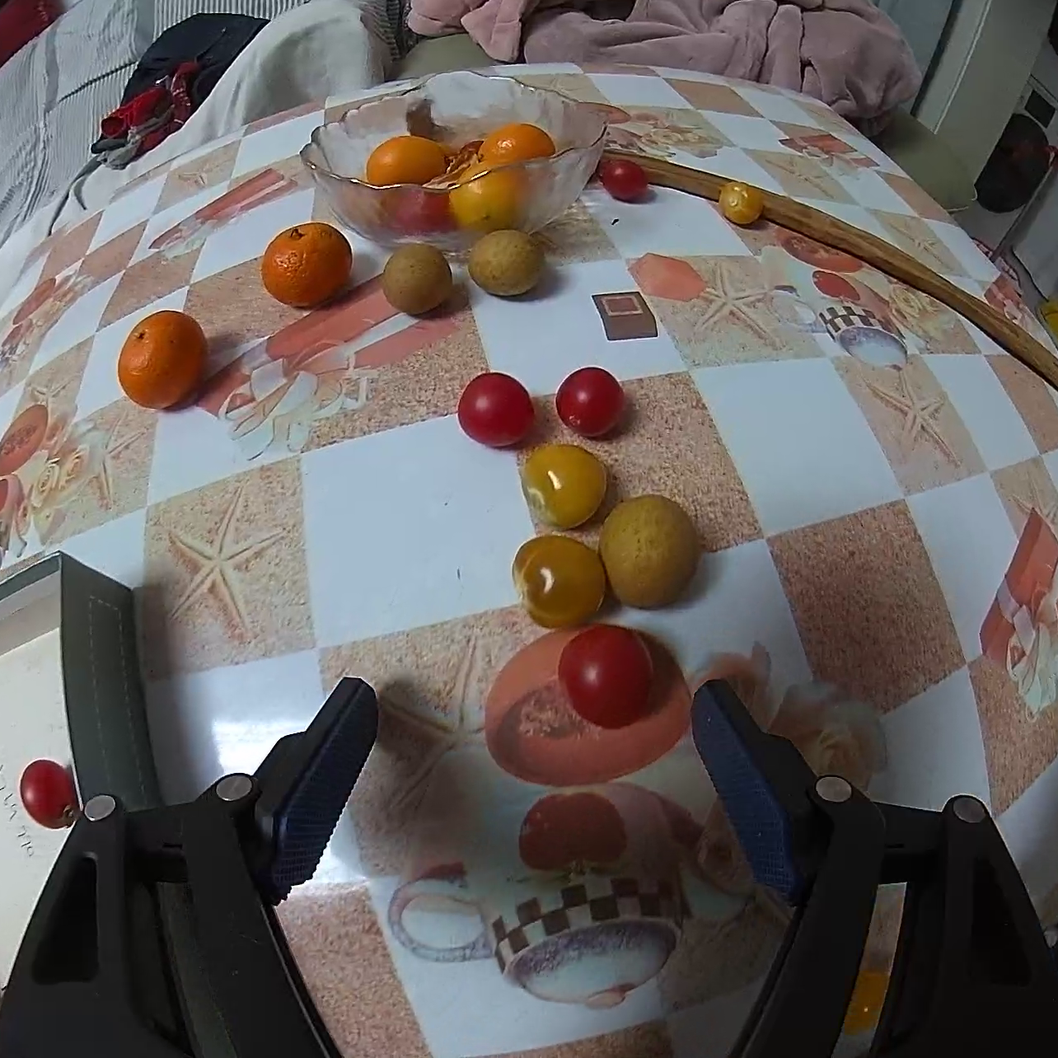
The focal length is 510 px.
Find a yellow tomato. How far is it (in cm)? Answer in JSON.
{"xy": [741, 203], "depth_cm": 18.6}
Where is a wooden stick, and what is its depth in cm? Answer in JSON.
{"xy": [900, 259], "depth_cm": 18.8}
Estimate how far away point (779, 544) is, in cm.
14.1
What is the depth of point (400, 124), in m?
0.186
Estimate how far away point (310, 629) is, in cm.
13.1
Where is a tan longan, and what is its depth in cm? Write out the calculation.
Pixel: (648, 550)
Opposite edges: (635, 496), (667, 606)
Apparent size = √((667 − 635)² + (606 − 496)²) = 115 px
Physical size ≈ 2.8 cm
Depth = focal length × physical size / apparent size = 510 × 2.8 / 115 = 12.4 cm
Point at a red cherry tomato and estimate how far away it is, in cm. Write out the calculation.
Pixel: (605, 676)
Opposite edges: (566, 697), (653, 654)
Apparent size = √((653 − 566)² + (697 − 654)²) = 97 px
Physical size ≈ 2.3 cm
Depth = focal length × physical size / apparent size = 510 × 2.3 / 97 = 12.1 cm
